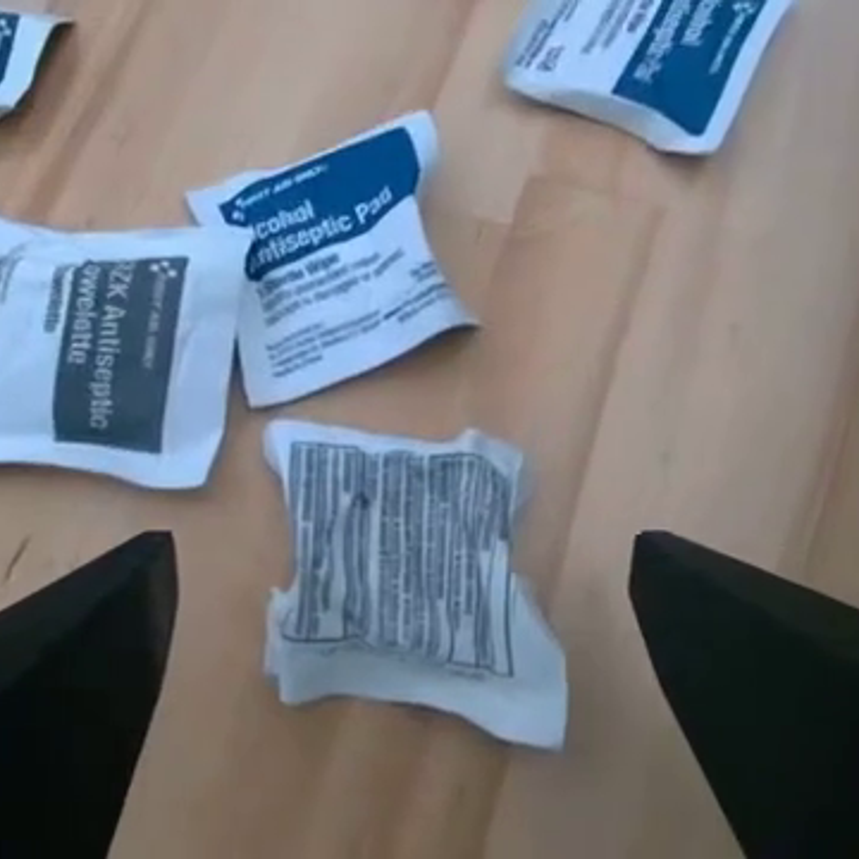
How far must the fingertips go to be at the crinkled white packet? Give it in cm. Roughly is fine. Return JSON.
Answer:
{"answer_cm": 1}
